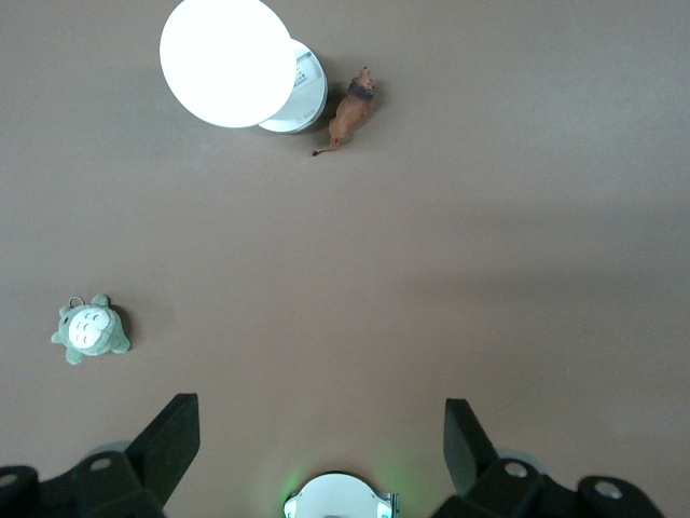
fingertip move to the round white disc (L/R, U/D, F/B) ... Left 96 mm, up 222 mm, forward 219 mm
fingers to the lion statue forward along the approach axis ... 383 mm
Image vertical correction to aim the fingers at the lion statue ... Up
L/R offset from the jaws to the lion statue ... Right 9 mm
